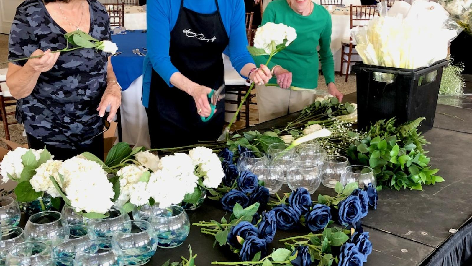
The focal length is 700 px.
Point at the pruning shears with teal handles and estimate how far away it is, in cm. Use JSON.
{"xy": [214, 100], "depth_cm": 310.2}
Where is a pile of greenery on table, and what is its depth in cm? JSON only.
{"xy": [395, 155], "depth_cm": 265.7}
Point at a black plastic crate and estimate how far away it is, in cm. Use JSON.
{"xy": [398, 94], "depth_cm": 299.7}
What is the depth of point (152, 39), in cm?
323.5
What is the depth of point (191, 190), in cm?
229.0
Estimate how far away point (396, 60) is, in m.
2.93
